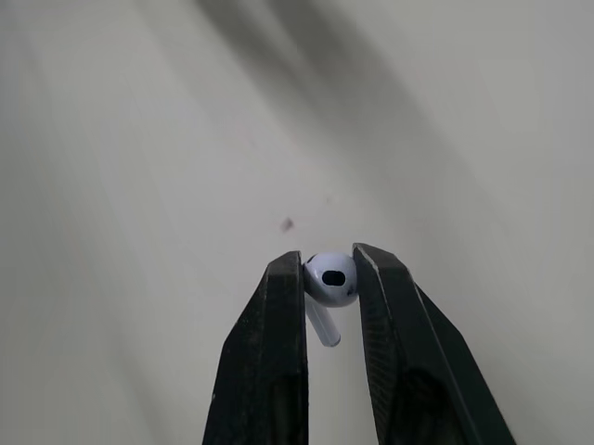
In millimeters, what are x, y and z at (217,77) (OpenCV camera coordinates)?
(-44, -79, 193)

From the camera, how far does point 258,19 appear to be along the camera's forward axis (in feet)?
0.65

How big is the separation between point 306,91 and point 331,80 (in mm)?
15

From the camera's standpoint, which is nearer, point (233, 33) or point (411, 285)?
point (411, 285)

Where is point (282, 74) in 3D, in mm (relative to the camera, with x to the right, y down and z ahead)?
(-9, -80, 192)

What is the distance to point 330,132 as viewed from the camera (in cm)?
18.5

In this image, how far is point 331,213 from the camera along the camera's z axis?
0.18m

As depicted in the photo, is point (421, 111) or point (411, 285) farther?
point (421, 111)

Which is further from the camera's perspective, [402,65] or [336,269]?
[402,65]

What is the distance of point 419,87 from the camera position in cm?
18.8

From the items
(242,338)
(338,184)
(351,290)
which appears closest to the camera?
(242,338)

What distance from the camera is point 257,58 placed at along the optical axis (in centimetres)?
19.4

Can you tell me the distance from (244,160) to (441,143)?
0.10 metres

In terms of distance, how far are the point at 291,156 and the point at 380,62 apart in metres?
0.07

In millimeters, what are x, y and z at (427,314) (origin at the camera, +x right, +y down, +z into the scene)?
(24, 17, 68)

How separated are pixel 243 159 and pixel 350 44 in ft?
0.28

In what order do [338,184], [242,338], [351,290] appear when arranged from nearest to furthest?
[242,338], [351,290], [338,184]

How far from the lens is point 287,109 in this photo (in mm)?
188

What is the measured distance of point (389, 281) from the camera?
75 millimetres

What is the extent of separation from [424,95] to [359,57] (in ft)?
0.13

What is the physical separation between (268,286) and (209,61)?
161 mm

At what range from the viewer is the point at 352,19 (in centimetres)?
19.7

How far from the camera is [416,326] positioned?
0.216ft
